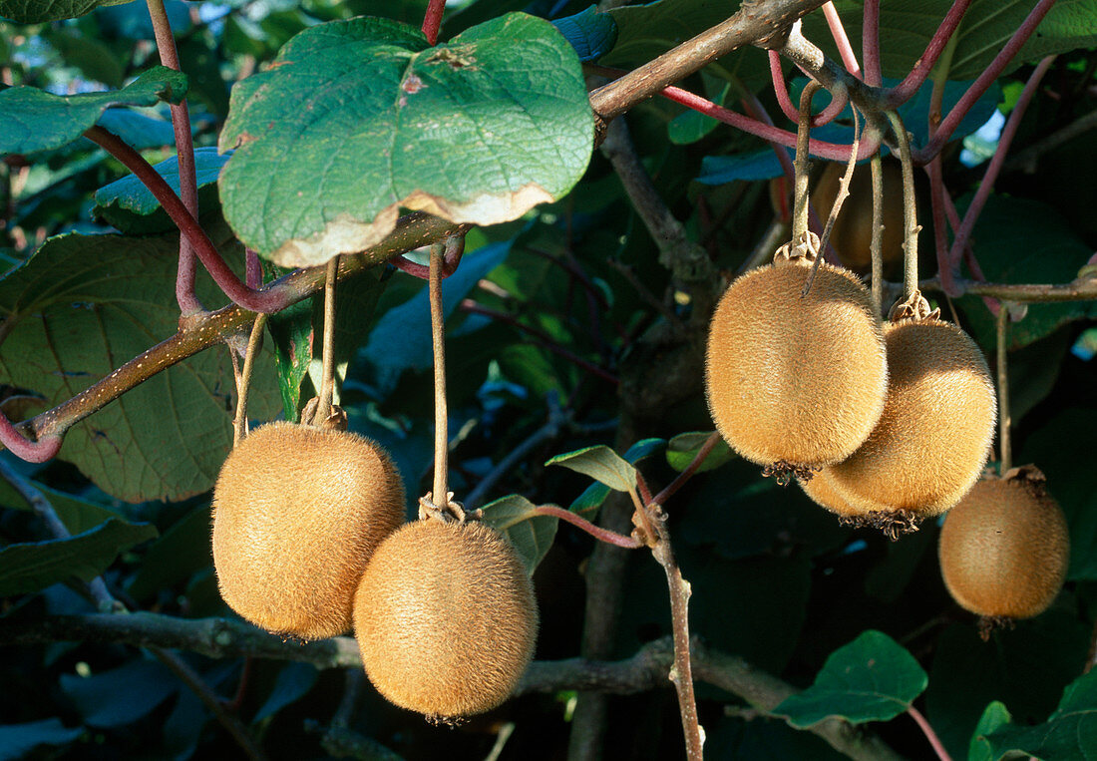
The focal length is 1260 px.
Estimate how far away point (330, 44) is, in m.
0.344
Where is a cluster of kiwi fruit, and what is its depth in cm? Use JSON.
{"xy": [371, 570], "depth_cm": 38.4}
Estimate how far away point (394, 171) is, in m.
0.315
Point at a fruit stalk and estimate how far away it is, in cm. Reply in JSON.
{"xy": [439, 377], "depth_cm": 38.9}
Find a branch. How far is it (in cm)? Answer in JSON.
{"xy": [231, 323], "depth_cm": 41.4}
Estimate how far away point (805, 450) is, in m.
0.384
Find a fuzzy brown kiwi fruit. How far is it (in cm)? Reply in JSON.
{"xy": [796, 366], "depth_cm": 38.1}
